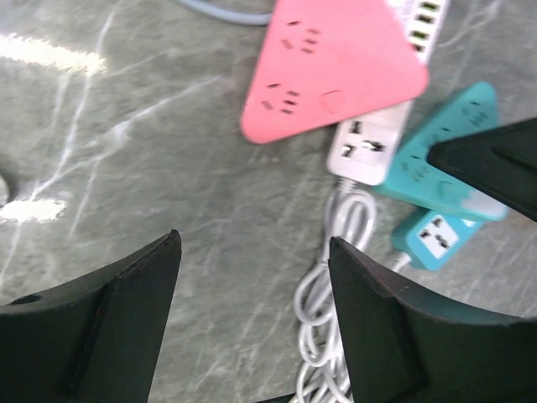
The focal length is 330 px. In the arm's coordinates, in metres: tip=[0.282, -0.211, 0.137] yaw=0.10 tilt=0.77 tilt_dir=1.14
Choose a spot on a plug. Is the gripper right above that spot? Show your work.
Plug: at (431, 235)
Going straight down, the gripper lands at: (192, 192)
Offset right in the picture ≈ 0.232 m
Offset up in the picture ≈ -0.056 m
Picture right, in the arm's axes = (cos(yaw), sin(yaw)) = (cos(0.10), sin(0.10)) = (0.995, 0.100)
Picture up, in the arm's axes = (-sin(yaw), cos(yaw)) = (-0.100, 0.995)
Move = offset right × picture right + offset up × picture up = 0.232 × (0.995, 0.100) + (-0.056) × (-0.100, 0.995) = (0.236, -0.033) m
Target = tip + move = (0.282, -0.211) + (0.236, -0.033) = (0.518, -0.244) m
Distance to move = √(0.236² + (-0.033)²) = 0.238 m
Lined up (within 0.02 m)? 0.238 ≥ 0.02, so no
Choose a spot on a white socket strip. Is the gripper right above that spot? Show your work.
White socket strip: at (366, 138)
Going straight down, the gripper lands at: (192, 192)
Offset right in the picture ≈ 0.133 m
Offset up in the picture ≈ 0.041 m
Picture right, in the arm's axes = (cos(yaw), sin(yaw)) = (cos(0.10), sin(0.10)) = (0.995, 0.100)
Picture up, in the arm's axes = (-sin(yaw), cos(yaw)) = (-0.100, 0.995)
Move = offset right × picture right + offset up × picture up = 0.133 × (0.995, 0.100) + 0.041 × (-0.100, 0.995) = (0.128, 0.054) m
Target = tip + move = (0.282, -0.211) + (0.128, 0.054) = (0.410, -0.157) m
Distance to move = √(0.128² + 0.054²) = 0.139 m
Lined up (within 0.02 m)? 0.139 ≥ 0.02, so no
